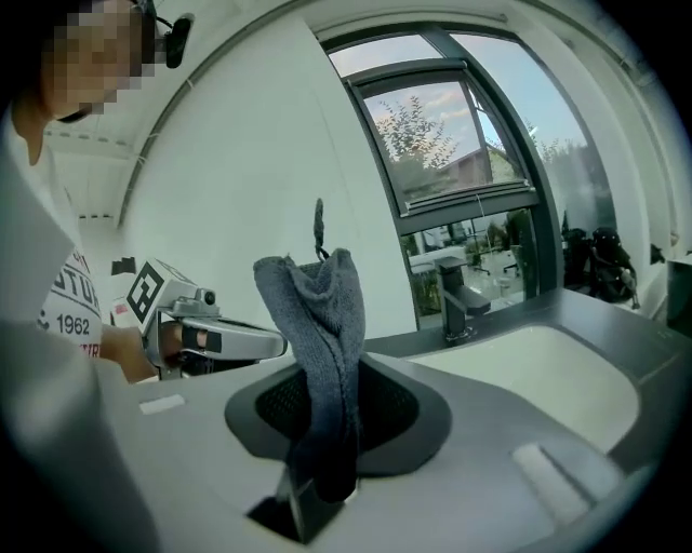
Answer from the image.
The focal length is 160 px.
Question: When you look at this picture and think about how far things are from the camera, which would you say is nearer, point (463, 326) or point (382, 299)? Format: JSON
Answer: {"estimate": "point (463, 326)"}

Question: When you look at this picture and think about how far things are from the camera, which would you say is nearer, point (364, 126) or point (309, 251)? Format: JSON
Answer: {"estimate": "point (309, 251)"}

Question: When you look at this picture and think about how far things are from the camera, which would you say is nearer, point (358, 187) or point (313, 385)? Format: JSON
Answer: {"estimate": "point (313, 385)"}

